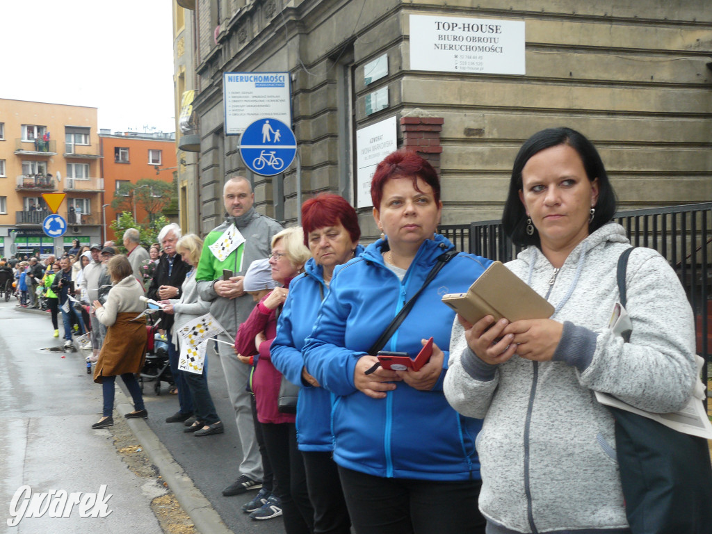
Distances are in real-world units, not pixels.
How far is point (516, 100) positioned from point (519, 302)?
9.83 m

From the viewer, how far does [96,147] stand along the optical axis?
7400 cm

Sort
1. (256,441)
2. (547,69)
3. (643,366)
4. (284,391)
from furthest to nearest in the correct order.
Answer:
(547,69)
(256,441)
(284,391)
(643,366)

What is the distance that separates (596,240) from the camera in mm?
1918

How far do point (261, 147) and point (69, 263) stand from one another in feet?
30.6

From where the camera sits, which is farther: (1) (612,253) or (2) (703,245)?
(2) (703,245)

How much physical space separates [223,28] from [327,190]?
8040 mm

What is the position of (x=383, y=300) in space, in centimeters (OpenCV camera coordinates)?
(10, 12, 261)

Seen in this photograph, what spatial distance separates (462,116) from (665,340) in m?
9.39

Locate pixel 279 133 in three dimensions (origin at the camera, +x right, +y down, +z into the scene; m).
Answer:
(-0.93, -1.64, 8.82)

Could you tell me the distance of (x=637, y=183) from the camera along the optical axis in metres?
11.7

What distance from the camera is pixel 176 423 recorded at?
27.0 feet

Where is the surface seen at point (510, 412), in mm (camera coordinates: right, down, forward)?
(411, 387, 1916)

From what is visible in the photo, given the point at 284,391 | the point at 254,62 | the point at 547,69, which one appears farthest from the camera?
the point at 254,62

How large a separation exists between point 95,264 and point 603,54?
364 inches

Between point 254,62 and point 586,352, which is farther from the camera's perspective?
point 254,62

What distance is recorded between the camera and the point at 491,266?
5.63 ft

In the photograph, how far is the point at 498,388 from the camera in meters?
1.99

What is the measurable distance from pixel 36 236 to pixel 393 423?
241 feet

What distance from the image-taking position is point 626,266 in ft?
5.97

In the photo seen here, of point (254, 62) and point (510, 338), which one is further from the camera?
point (254, 62)

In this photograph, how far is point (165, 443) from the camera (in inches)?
289

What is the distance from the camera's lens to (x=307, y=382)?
3.17 metres
